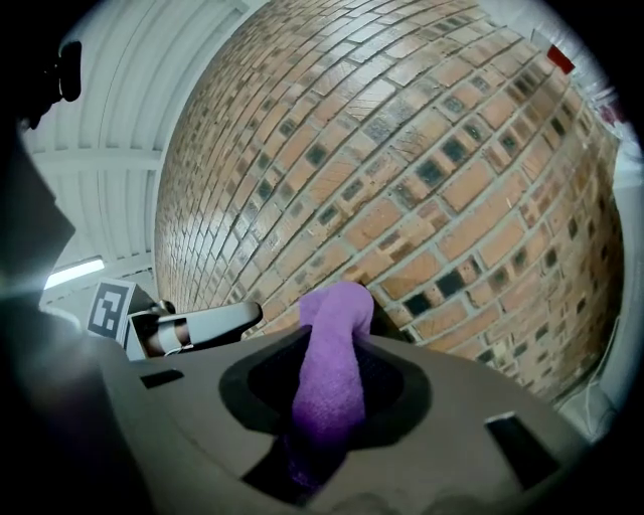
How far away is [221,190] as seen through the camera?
43.3cm

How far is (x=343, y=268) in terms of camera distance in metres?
0.31

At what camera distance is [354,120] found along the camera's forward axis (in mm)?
238

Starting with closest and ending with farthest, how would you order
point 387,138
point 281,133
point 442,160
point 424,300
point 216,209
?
point 442,160 < point 387,138 < point 424,300 < point 281,133 < point 216,209

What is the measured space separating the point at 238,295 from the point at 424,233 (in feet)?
1.90

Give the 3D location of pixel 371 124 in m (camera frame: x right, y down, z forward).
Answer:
(0.092, -0.245, 0.228)

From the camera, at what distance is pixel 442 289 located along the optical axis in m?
0.24

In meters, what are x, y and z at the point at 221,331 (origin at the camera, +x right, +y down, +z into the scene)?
(-0.095, 0.073, 0.117)

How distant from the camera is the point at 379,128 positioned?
0.22 meters

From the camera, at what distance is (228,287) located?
0.52 meters

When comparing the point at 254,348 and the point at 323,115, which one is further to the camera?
the point at 323,115

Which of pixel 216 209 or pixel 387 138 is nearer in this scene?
pixel 387 138

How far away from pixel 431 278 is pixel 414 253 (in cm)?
5.7

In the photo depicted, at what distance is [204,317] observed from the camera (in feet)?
0.38

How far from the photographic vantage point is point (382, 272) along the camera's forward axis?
281mm

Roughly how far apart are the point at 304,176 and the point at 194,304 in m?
1.04

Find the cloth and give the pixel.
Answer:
[340,307]

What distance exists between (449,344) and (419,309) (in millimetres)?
123
